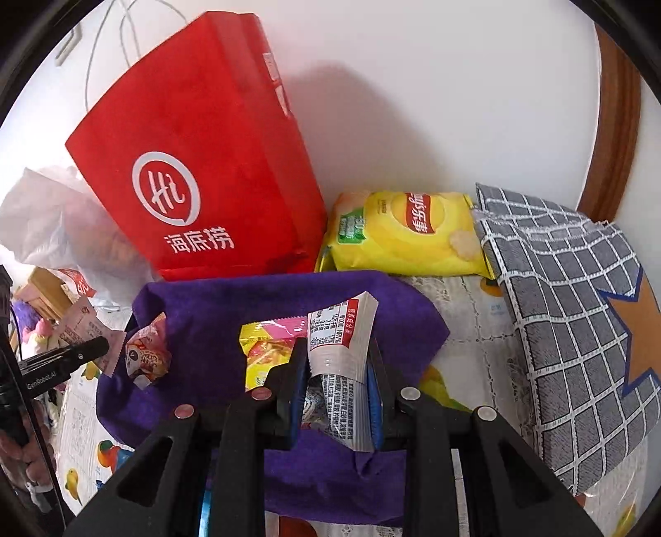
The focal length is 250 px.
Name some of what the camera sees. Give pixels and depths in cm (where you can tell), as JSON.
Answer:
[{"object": "yellow crisp bag", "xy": [407, 231], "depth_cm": 24.7}, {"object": "yellow-pink packet", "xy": [269, 351], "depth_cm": 16.5}, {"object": "red label", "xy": [345, 342], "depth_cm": 10.2}, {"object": "cartoon-face packet", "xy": [147, 355], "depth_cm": 20.0}, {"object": "grey checked cloth", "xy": [570, 314]}]

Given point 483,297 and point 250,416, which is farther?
point 483,297

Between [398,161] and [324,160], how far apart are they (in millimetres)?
92

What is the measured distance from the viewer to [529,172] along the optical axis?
263 mm

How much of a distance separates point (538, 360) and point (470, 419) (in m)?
0.133

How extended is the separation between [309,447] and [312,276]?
0.506ft

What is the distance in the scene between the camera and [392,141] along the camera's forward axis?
266 mm

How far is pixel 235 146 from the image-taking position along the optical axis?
0.486ft

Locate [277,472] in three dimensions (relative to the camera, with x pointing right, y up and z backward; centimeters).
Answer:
(-4.7, -15.4, -15.9)

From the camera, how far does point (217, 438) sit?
0.062 m

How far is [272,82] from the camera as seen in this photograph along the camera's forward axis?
15.8 centimetres

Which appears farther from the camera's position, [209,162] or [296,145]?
[296,145]

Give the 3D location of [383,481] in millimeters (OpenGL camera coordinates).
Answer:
(30, -129, -124)

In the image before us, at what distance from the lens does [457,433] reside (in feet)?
0.197

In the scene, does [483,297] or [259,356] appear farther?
[483,297]

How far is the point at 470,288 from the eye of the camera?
236 millimetres

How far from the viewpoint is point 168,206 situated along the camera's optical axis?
0.196 metres

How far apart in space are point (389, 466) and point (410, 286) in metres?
0.151
